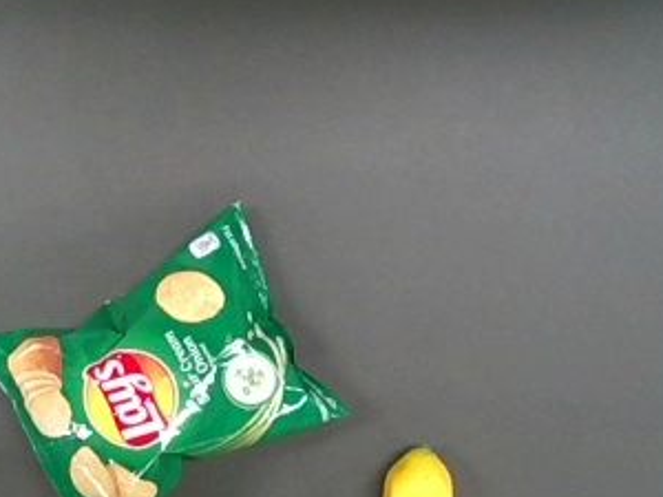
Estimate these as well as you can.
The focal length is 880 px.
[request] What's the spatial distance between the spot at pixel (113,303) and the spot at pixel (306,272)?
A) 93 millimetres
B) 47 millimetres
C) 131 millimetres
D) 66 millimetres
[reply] C
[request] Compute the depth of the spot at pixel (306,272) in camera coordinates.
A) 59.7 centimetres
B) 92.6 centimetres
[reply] A
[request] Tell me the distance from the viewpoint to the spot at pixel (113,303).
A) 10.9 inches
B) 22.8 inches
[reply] B
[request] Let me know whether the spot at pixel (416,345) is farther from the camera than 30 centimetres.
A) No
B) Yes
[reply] B
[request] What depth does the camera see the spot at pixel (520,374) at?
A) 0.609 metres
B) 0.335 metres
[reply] A
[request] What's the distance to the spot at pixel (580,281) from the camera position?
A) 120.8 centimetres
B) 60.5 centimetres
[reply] B
